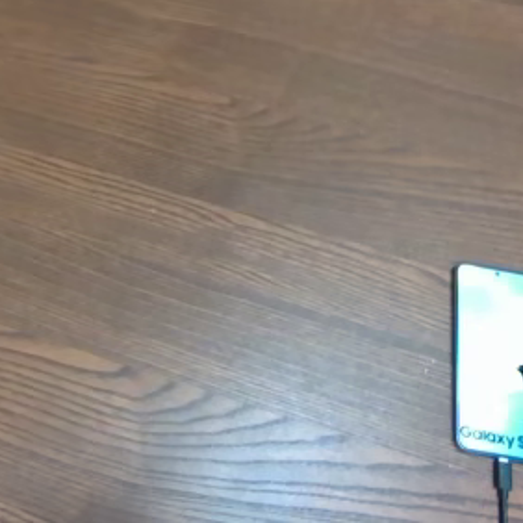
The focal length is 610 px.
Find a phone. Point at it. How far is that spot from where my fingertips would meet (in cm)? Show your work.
Where the fingertips would meet: at (207, 403), depth ≈ 9.5 cm
Phone: at (497, 293), depth ≈ 53.0 cm
Forward = object depth − fingertip depth = 53.0 − 9.5 = 43.5 cm
Right of the fingertips ≈ 25.2 cm
Down from the fingertips ≈ 5.8 cm
Straight-line distance = √(forward² + right² + down²) = √(43.5² + 25.2² + 5.8²) = 50.6 cm
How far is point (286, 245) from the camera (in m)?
0.54
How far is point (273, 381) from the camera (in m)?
0.49
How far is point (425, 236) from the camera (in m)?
0.56
